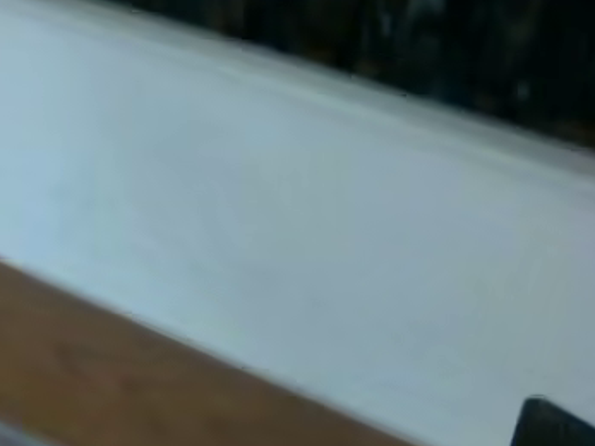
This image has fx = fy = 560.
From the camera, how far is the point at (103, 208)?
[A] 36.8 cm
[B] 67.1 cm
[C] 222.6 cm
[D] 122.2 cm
[B]
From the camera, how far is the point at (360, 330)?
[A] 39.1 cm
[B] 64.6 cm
[B]
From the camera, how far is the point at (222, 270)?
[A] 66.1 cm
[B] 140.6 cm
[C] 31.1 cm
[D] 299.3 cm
[A]
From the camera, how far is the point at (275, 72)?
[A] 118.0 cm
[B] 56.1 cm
[B]
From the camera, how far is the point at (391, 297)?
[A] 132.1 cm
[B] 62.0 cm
[B]
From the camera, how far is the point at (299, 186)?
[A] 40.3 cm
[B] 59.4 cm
[B]
